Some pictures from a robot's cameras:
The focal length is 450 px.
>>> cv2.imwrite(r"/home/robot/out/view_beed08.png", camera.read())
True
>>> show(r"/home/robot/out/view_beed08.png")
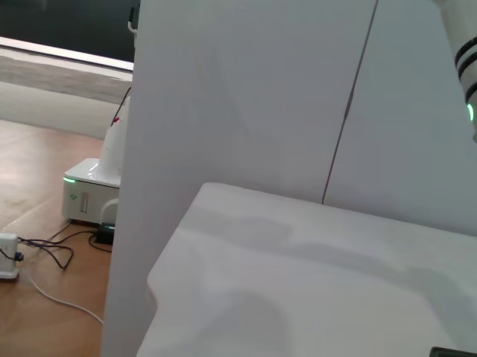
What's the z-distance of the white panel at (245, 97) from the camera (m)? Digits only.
0.810
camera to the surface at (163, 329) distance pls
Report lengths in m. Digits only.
0.387
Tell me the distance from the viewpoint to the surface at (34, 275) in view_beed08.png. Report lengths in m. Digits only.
1.842
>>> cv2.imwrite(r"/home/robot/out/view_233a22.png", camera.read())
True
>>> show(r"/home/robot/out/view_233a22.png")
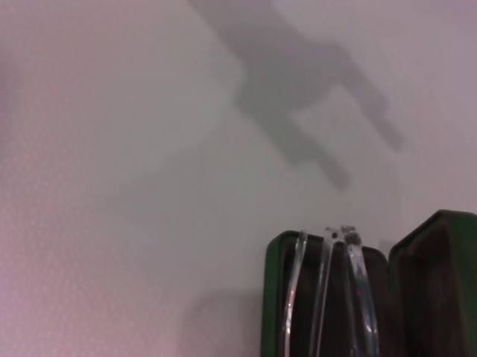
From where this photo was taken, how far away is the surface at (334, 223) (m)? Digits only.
0.260
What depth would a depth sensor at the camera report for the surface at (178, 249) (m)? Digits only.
0.217
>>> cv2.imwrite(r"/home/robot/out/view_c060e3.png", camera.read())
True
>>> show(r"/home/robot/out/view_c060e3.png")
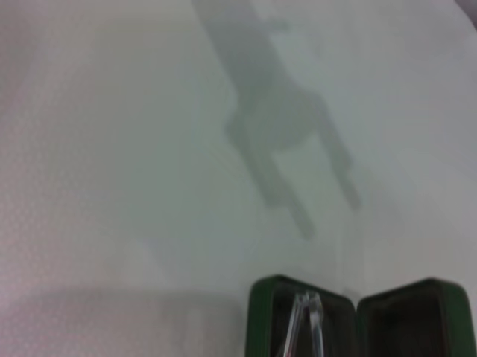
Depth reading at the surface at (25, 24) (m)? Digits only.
0.192
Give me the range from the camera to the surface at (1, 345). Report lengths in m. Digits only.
0.149
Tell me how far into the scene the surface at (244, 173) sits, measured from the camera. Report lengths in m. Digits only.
0.249
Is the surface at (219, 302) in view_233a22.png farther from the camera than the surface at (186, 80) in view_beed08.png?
no
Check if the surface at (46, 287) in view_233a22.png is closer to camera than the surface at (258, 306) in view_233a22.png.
yes
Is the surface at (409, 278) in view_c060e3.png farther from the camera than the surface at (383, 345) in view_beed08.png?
no
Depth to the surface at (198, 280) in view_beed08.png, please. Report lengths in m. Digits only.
0.481
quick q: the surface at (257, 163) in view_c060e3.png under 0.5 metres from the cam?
yes
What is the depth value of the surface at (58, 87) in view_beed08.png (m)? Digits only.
5.484
